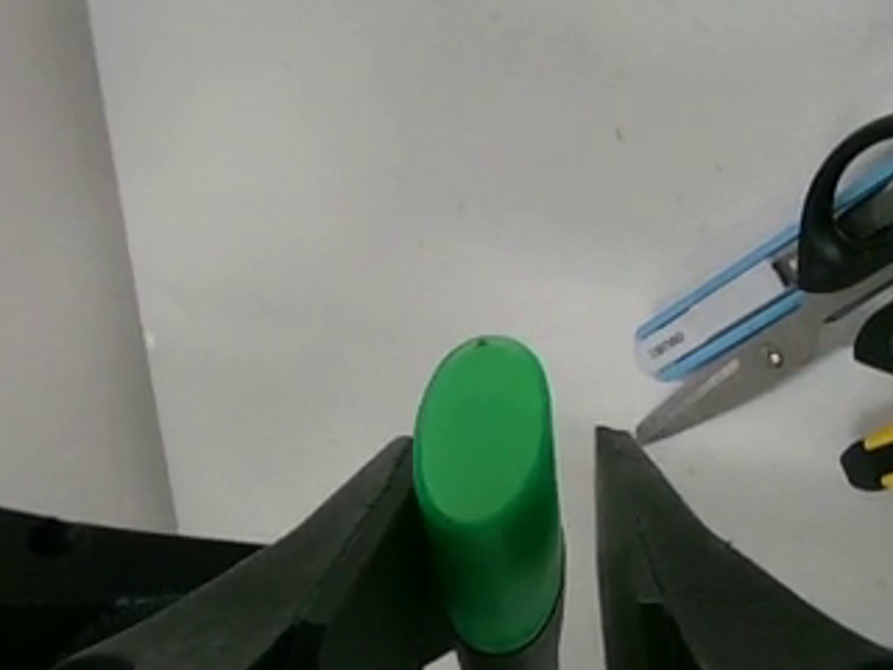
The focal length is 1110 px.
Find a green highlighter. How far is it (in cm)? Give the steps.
Pixel: (481, 456)
Edges: (427, 537), (560, 526)
Span in the image = √((560 - 427)² + (537 - 526)²) = 133 px
True span ≈ 1.5 cm
Depth = focal length · true span / span in the image = 1110 · 1.5 / 133 = 12.5 cm
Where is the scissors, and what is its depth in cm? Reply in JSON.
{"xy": [855, 255], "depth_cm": 25.1}
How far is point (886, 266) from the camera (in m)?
0.247
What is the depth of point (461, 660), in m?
0.145
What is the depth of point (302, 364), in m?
0.521
